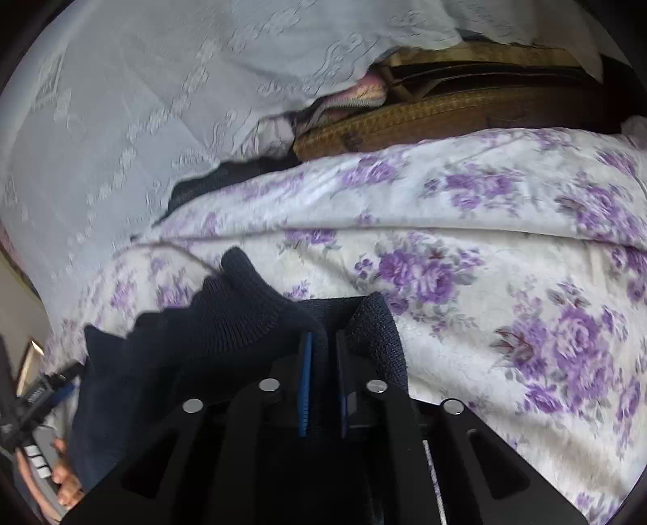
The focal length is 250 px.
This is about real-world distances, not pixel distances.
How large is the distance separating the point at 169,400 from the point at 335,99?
40.7 cm

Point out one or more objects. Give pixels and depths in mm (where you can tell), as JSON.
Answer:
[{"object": "woven brown case", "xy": [445, 117], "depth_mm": 289}, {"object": "ribbed cuff", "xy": [246, 282], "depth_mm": 151}, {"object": "garment", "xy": [226, 322], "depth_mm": 147}, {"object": "white lace cloth", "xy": [142, 100]}]

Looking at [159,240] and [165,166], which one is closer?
[159,240]

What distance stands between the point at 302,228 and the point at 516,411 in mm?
162

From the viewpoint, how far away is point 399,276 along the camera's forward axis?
4.90 inches

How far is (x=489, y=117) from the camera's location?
0.277 metres

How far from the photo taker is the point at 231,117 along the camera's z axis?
1.067 feet

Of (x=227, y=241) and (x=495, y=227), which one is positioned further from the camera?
(x=227, y=241)

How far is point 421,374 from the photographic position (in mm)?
101

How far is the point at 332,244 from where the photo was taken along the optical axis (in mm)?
152

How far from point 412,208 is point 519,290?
7.1cm

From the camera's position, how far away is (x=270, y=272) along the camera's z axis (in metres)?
0.169

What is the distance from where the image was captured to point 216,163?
392 mm

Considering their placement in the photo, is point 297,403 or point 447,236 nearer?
point 297,403

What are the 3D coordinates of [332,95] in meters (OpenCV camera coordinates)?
(0.010, -0.265, 0.300)

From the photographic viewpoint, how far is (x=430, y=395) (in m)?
0.095

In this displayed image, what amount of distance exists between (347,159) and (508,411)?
0.198m

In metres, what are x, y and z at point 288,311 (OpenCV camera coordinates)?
(-0.019, 0.019, 0.127)
